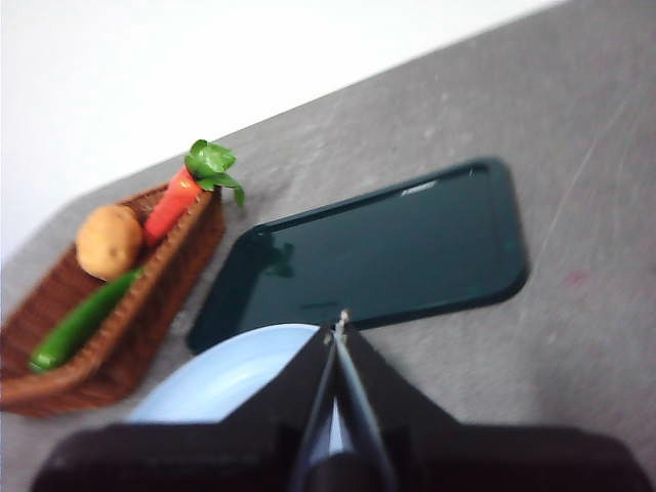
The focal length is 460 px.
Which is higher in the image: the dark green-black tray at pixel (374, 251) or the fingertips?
The dark green-black tray at pixel (374, 251)
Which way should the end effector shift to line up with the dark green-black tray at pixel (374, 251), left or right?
Right
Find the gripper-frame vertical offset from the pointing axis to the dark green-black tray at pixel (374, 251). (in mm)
Down 64 millimeters
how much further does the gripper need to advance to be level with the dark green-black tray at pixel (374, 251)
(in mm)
221 millimeters
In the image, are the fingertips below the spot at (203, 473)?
No
